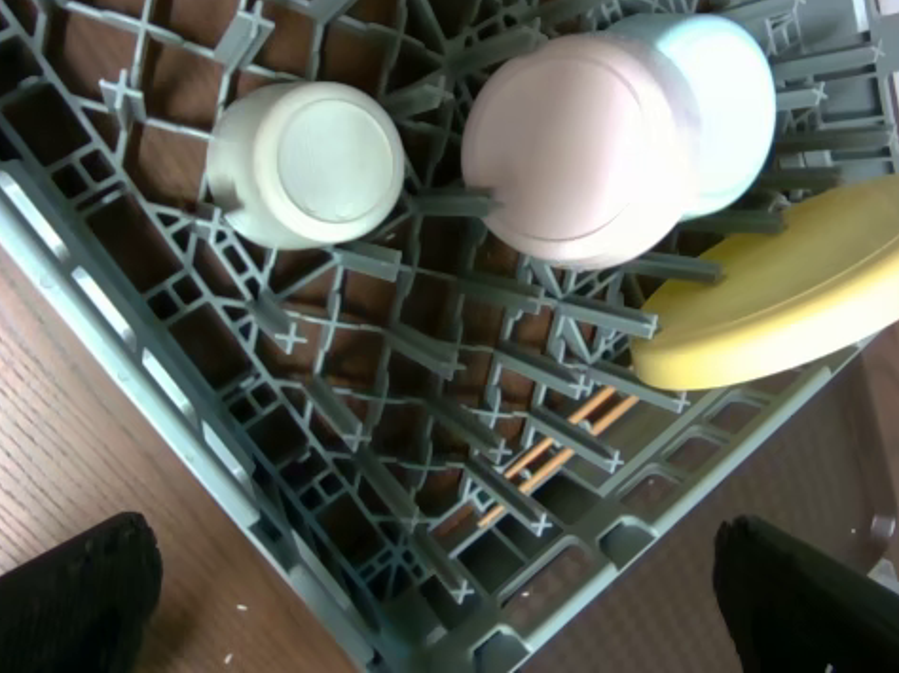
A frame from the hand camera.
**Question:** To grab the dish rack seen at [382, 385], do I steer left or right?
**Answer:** Left

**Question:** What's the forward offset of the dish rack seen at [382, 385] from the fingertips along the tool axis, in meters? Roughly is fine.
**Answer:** 0.24 m

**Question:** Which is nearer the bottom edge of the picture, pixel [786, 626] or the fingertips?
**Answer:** Pixel [786, 626]

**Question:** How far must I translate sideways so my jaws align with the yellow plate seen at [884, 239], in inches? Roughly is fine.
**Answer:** Right: 8 in

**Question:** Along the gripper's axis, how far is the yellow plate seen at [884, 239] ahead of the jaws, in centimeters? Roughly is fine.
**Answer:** 19 cm

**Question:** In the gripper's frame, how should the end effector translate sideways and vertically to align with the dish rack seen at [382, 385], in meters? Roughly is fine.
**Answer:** Left: 0.03 m, then down: 0.11 m

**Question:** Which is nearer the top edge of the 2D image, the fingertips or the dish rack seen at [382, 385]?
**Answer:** The dish rack seen at [382, 385]

